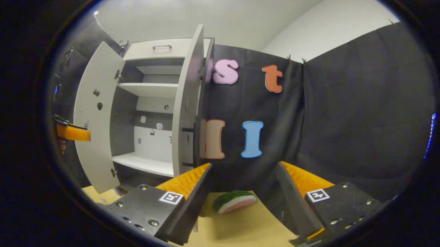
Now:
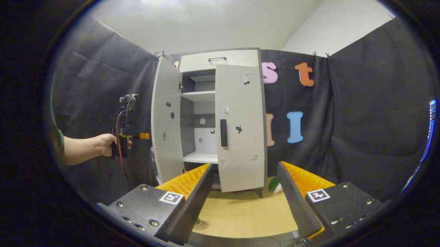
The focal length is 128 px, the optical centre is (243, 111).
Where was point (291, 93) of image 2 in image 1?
[251, 99]
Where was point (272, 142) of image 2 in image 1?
[221, 155]
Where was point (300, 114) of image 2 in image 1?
[260, 124]
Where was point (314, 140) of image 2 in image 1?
[275, 156]
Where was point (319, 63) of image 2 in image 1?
[292, 68]
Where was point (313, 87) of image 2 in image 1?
[281, 94]
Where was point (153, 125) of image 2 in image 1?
[75, 113]
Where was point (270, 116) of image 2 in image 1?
[221, 123]
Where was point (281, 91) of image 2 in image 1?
[239, 95]
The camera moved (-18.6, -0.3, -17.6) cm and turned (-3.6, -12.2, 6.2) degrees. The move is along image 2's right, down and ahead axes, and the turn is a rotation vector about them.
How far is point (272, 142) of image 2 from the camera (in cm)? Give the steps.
Match in image 1: (221, 155)
Lens distortion: too large to triangulate
Depth ~ 106.7 cm
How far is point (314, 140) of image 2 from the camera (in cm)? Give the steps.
Match in image 1: (275, 156)
Lens distortion: too large to triangulate
Depth ~ 107.5 cm
